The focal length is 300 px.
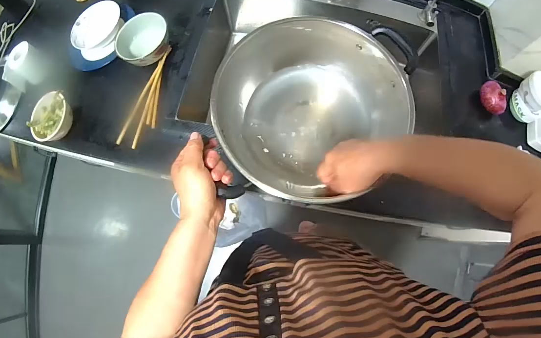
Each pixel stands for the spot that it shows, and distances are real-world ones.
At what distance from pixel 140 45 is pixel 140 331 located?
541 mm

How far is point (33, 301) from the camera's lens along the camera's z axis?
3.779ft

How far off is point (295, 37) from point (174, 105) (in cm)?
28.5

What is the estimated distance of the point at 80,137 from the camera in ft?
1.93

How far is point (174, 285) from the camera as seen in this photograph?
0.32 m

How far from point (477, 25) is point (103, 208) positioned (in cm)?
159.7

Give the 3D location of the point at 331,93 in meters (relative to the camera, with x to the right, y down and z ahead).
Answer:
(0.102, -0.127, 0.487)

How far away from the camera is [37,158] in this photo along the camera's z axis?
1.24 metres

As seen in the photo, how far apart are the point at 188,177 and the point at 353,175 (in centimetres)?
18.4

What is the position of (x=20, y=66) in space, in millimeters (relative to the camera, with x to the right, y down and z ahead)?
(-637, -256, 536)

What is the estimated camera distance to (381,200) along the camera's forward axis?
0.55 meters

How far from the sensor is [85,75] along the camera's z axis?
61.7 centimetres

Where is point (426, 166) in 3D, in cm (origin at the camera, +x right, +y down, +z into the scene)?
(15.3, -0.2, 26.9)

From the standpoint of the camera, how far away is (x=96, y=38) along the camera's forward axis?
572 millimetres

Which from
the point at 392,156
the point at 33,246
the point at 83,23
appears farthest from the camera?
the point at 33,246

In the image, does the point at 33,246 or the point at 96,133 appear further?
the point at 33,246

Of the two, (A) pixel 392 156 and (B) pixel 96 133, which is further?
(B) pixel 96 133

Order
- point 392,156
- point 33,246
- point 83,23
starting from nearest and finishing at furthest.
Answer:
point 392,156, point 83,23, point 33,246

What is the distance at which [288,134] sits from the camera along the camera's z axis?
484 millimetres

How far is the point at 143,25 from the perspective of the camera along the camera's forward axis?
55.9 centimetres

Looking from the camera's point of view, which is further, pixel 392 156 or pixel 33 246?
pixel 33 246

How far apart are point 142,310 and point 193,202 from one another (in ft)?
0.48

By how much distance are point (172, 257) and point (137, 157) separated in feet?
1.05
